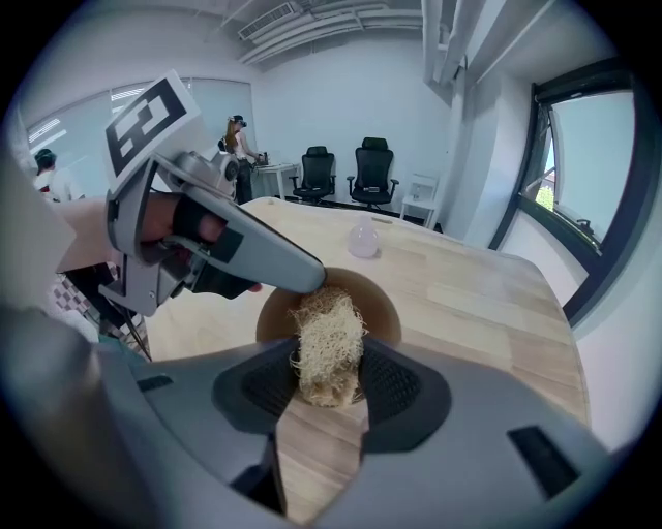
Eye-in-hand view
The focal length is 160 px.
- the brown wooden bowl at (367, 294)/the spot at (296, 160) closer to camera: brown wooden bowl at (367, 294)
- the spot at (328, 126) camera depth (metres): 1.942
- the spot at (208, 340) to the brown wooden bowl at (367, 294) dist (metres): 0.270
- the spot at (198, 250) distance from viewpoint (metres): 0.074
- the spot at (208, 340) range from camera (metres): 0.205
